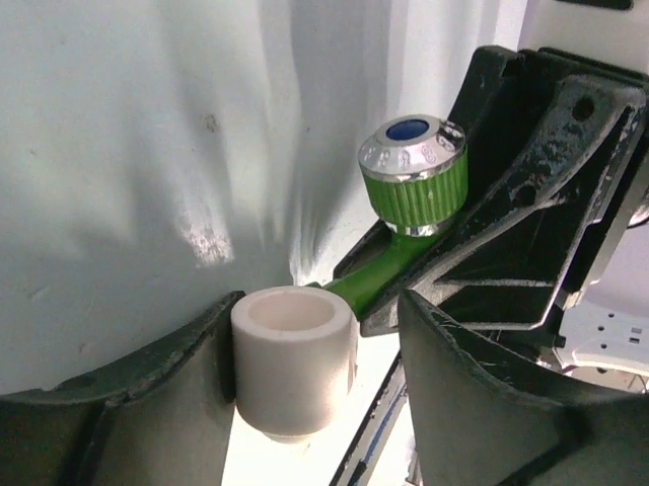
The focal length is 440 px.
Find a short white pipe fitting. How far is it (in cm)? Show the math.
Position in the image: (292, 321)
Edge pixels: (292, 287), (301, 438)
Apparent size = √((301 - 292)² + (438 - 287)²) = 151 px
True size ≈ 4.6 cm
Distance = focal length · true size / apparent size = 440 · 4.6 / 151 = 13.4 cm
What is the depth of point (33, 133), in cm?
7.7
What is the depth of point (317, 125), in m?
0.165
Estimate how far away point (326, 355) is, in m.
0.123
